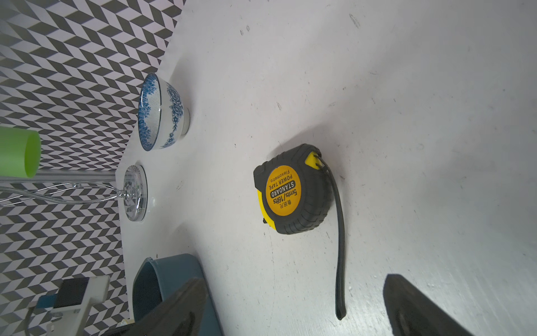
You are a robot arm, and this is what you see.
* **the yellow-and-black tape measure @ (290,189) depth estimate:** 6.1 inches
* **the yellow-and-black tape measure @ (290,189) height off gripper centerline, wrist view:** up: 0.3 inches
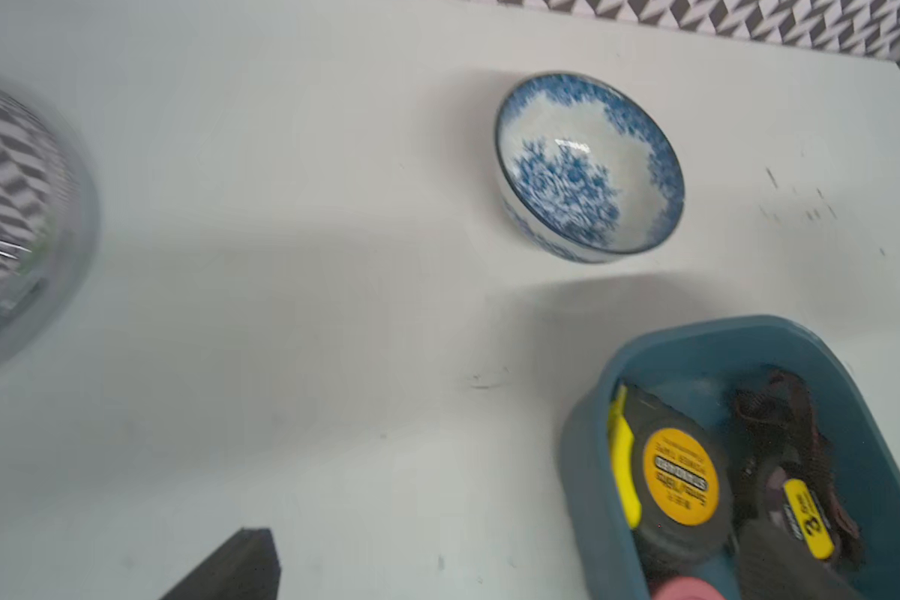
* **the box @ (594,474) depth estimate:** 8.9 inches
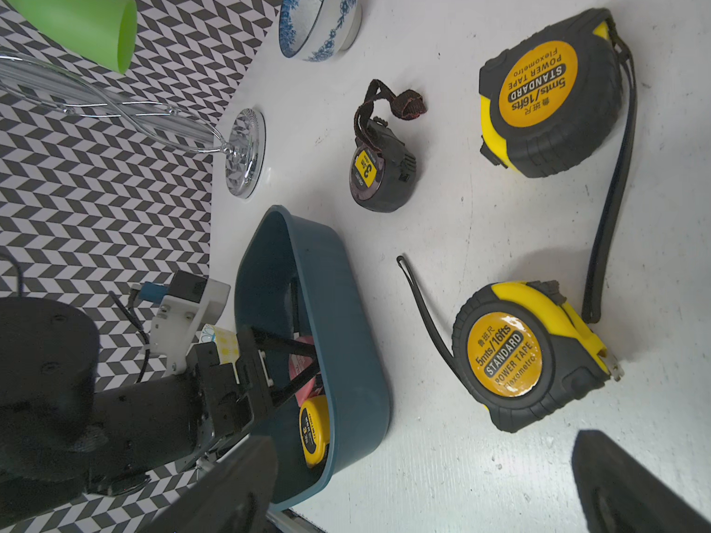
* **the yellow-and-black tape measure @ (528,356) depth estimate:** 5.8 inches
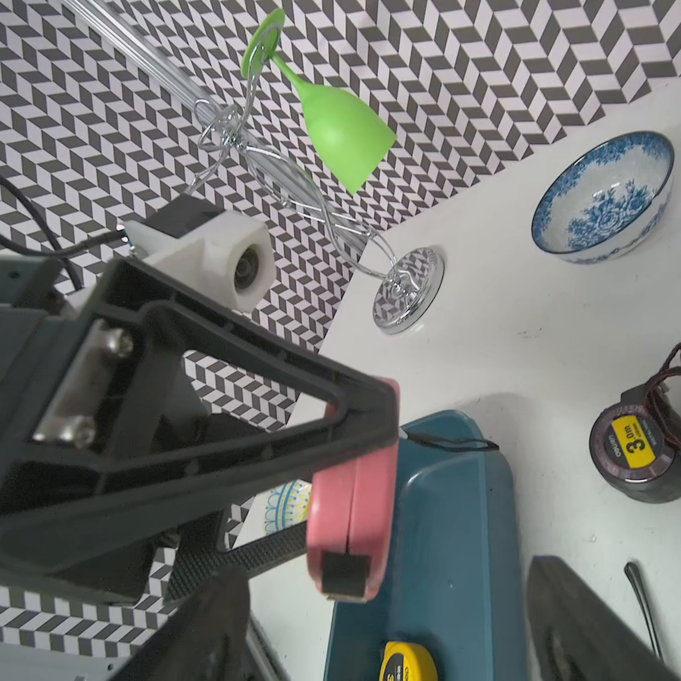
* **the blue-and-white bowl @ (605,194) depth estimate:** 14.7 inches
